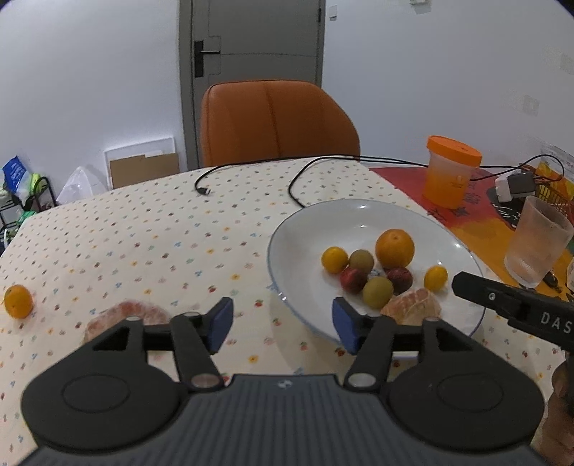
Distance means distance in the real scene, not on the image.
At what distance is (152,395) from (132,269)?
24.3 cm

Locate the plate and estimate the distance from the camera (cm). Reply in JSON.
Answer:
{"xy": [297, 229], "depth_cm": 26.7}

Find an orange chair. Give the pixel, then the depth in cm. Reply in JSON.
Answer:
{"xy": [276, 122], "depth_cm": 65.3}

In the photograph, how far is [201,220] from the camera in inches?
13.06

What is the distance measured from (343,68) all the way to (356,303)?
1.508 m

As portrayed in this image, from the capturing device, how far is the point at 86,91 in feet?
3.481

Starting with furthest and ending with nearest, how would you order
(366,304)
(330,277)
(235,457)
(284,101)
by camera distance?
1. (284,101)
2. (330,277)
3. (366,304)
4. (235,457)

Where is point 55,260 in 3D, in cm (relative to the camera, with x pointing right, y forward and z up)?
(-30.2, 25.4, -2.7)

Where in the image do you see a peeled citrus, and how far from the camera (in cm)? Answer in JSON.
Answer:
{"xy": [127, 309], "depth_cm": 18.9}

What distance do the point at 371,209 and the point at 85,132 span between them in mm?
1706

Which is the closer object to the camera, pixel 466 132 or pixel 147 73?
pixel 466 132

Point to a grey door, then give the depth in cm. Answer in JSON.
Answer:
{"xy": [256, 71], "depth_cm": 137.9}

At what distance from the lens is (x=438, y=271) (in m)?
0.221

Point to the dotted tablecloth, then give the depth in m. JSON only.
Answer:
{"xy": [144, 237], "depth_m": 0.300}

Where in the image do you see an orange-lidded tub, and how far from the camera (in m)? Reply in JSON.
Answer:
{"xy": [450, 172], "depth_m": 0.360}

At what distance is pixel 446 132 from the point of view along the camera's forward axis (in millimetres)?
800

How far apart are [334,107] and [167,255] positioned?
635mm

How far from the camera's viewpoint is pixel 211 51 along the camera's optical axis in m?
1.215

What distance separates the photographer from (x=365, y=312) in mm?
214

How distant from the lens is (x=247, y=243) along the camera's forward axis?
11.62 inches

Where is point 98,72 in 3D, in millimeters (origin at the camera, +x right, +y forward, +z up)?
(-1071, 1032, 965)

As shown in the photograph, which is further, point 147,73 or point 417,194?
point 147,73

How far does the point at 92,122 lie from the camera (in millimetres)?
1183
